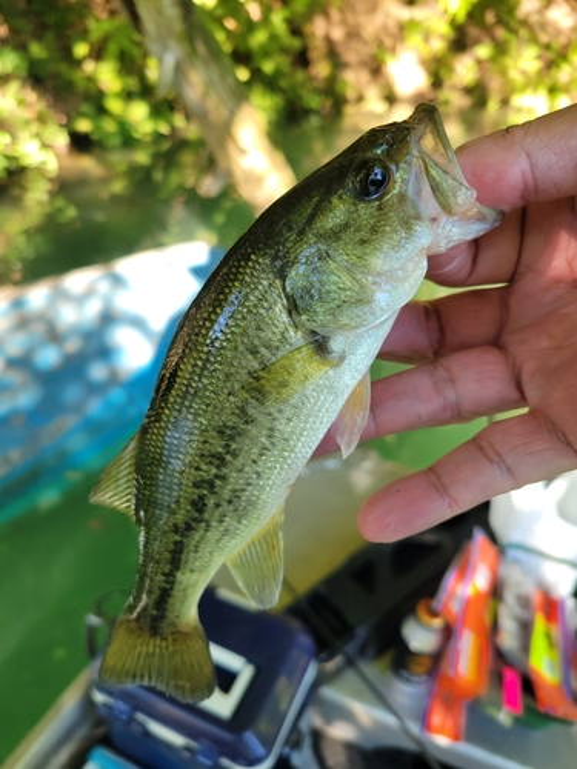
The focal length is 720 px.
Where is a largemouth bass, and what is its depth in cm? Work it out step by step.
Location: (271, 382)
Opposite edges: (110, 682), (428, 105)
Size in pixels = √((428 - 110)² + (682 - 105)²) = 659 px
Physical size ≈ 22.5 cm
Depth = focal length · physical size / size in pixels = 720 · 22.5 / 659 = 24.6 cm
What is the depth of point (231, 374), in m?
0.243
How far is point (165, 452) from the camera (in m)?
0.252
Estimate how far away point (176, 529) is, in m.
0.258
